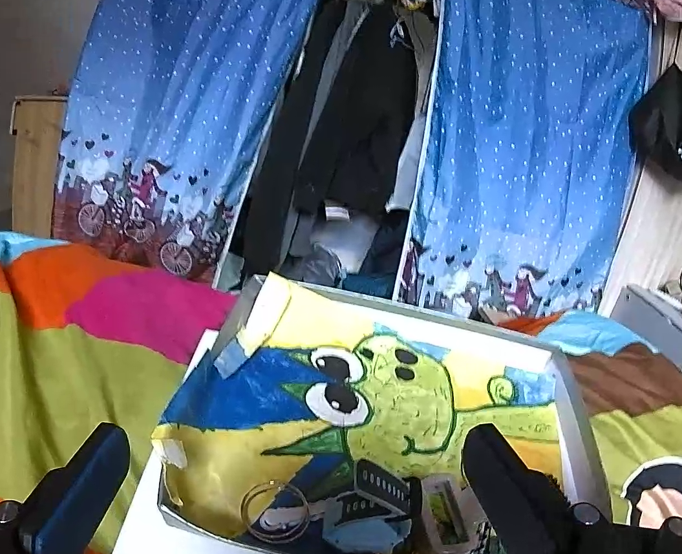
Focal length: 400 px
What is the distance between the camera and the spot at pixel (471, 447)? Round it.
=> around 10 cm
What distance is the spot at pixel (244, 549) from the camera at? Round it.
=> around 20 cm
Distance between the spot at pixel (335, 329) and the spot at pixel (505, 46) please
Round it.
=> around 92 cm
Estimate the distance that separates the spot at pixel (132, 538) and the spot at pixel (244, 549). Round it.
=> around 7 cm
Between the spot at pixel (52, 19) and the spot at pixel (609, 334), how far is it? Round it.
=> around 276 cm
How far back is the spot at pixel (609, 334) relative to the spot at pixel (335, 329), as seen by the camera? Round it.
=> around 22 cm
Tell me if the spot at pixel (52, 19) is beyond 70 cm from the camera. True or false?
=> true
